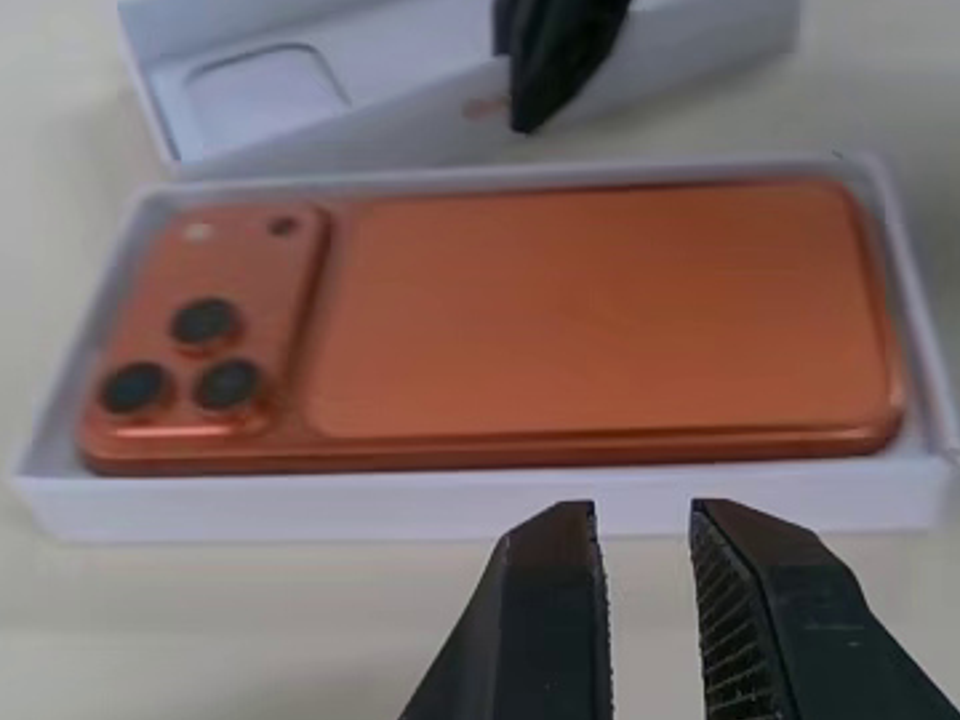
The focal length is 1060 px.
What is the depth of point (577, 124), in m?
0.29
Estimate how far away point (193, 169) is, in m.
0.26
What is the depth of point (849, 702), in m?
0.07
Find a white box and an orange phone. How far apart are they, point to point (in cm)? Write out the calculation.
White box: at (897, 489), depth ≈ 19.6 cm
Orange phone: at (334, 305), depth ≈ 22.2 cm
Gap in the image plane ≈ 11.6 cm
Depth gap = 22.2 - 19.6 = 2.6 cm
Total distance = √(gap in the image plane² + depth gap²) = √(11.6² + 2.6²) = 11.9 cm
